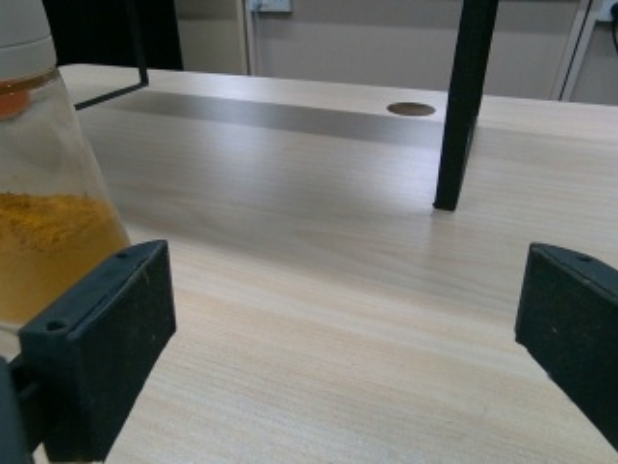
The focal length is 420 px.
So how far is the spot at pixel (589, 33) from the spot at pixel (342, 399)? [millimetres] Roughly is fine. Number only.
Answer:
1383
So how far away from us is the spot at pixel (331, 236) in this picture? [millimetres] Roughly is fine. Number only.
Answer:
253
I want the one farther from the camera, the spot at pixel (589, 33) or the spot at pixel (367, 31).
Answer:
spot at pixel (367, 31)
Camera distance of the spot at pixel (371, 28)? [millimetres] Roughly is fine. Number only.
Answer:
1392
Please report the distance between the lens and the spot at pixel (304, 261). [millimetres] Roughly is fine. Number only.
Answer:
232
I need to know: is the spot at pixel (613, 84) over 2000 millimetres from the camera? Return a boolean.
Answer:
false
the depth at the spot at pixel (342, 399)? [millimetres] Roughly is fine. Number only.
Answer:
162
